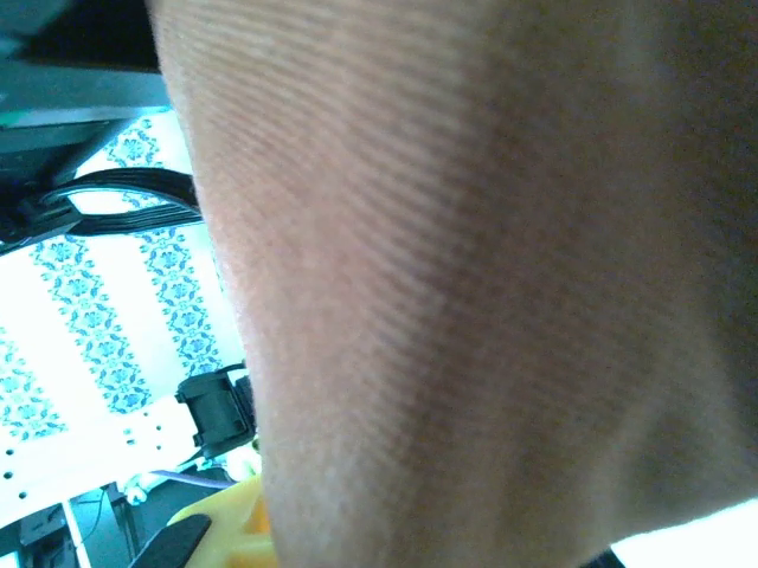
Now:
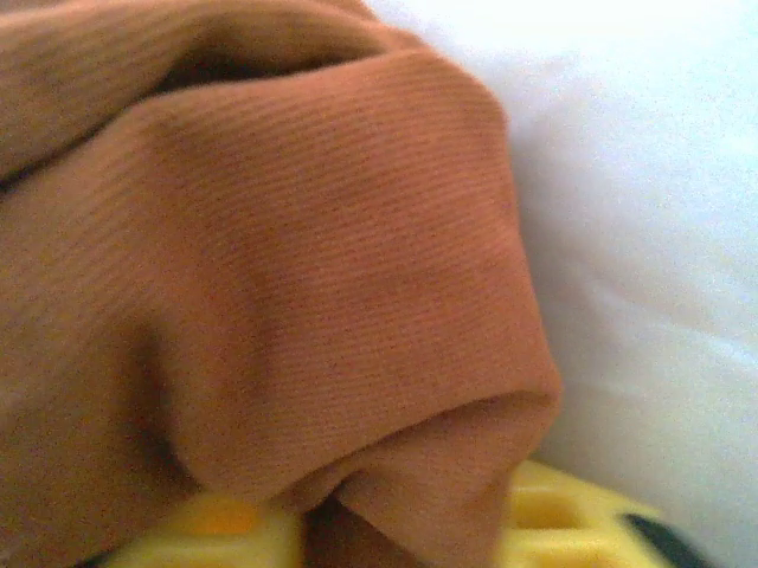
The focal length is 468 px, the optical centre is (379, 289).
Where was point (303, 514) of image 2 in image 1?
on the gripper
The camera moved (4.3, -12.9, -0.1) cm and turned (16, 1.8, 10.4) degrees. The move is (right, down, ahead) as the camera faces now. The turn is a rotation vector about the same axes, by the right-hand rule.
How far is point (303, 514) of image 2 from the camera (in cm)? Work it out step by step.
Same point in image 1: it moves with the camera, so can't triangulate
Depth by eye: about 6.5 cm
